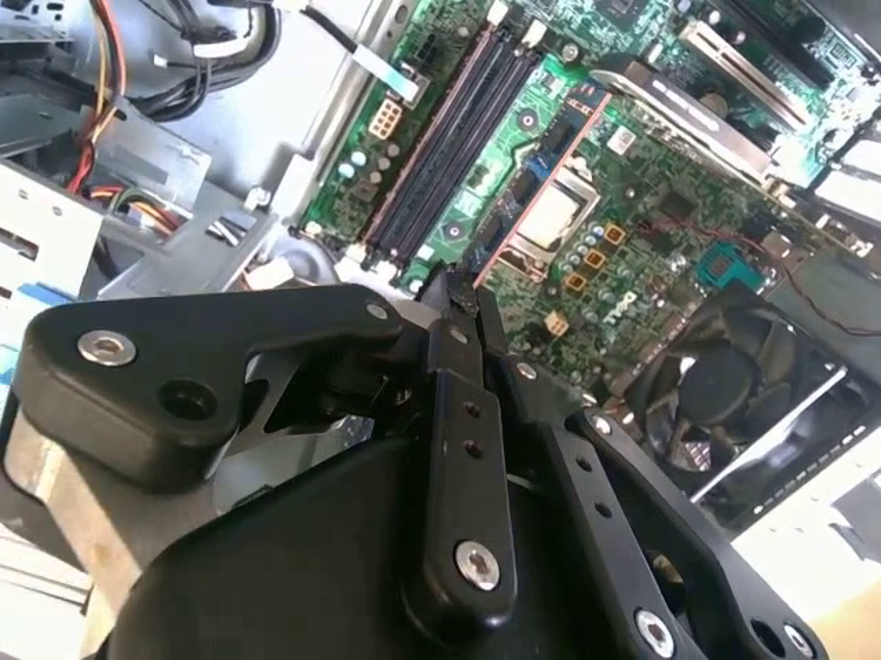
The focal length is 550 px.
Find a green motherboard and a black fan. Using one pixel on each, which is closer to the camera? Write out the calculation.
Green motherboard: at (638, 250), depth ≈ 33.9 cm
Black fan: at (730, 378), depth ≈ 26.5 cm
Compare the depths: 26.5 < 33.9
Closer: black fan
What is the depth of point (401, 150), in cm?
30.0
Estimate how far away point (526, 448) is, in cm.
10.0
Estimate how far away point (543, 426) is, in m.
0.10
